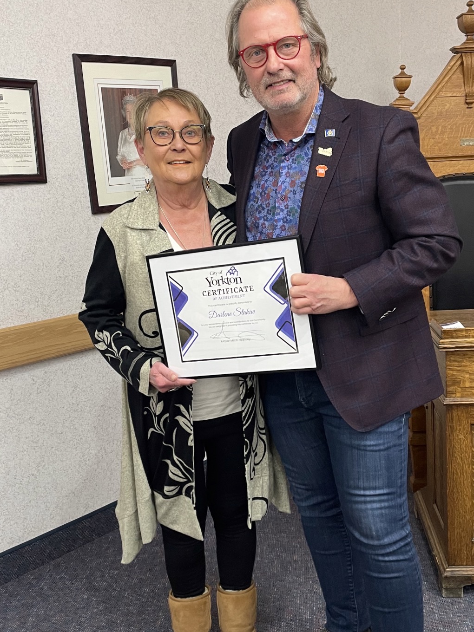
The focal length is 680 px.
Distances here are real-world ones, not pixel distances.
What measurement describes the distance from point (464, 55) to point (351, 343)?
211 cm

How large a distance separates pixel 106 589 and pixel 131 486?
0.83 m

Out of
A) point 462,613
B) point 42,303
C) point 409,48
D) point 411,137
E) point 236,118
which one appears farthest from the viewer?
point 409,48

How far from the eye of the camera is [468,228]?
3057mm

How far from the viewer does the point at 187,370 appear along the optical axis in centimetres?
158

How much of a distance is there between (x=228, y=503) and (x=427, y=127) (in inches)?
82.3

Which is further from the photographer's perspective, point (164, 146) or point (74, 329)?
point (74, 329)

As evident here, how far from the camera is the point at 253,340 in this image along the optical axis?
59.4 inches

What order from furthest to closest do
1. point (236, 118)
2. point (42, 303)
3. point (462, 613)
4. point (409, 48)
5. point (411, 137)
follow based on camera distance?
point (409, 48) > point (236, 118) > point (42, 303) > point (462, 613) > point (411, 137)

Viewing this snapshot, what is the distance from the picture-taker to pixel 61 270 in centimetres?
255

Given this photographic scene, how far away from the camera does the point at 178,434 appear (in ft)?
5.63

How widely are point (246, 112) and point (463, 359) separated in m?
1.69

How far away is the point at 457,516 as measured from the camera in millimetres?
2136

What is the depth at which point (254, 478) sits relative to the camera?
179 cm

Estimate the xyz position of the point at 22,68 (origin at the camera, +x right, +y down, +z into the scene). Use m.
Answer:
(-0.74, -0.85, 2.34)

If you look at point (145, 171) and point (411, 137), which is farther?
point (145, 171)

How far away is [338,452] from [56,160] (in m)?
1.55

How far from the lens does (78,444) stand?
8.82ft

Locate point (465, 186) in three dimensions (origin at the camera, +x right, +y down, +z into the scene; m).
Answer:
(1.05, -0.59, 3.07)

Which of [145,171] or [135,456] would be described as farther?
[145,171]

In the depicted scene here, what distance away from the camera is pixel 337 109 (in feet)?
4.88

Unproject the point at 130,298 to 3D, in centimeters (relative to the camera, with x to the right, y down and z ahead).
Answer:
(-27, -4, 171)

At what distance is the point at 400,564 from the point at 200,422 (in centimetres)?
58
